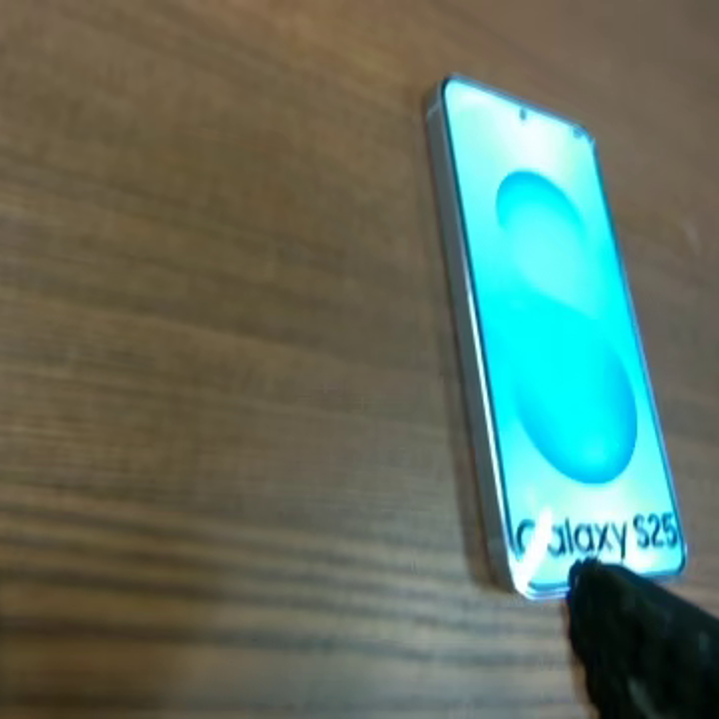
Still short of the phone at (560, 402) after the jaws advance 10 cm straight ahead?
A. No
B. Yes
A.
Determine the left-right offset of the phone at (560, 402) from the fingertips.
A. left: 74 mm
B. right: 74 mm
B.
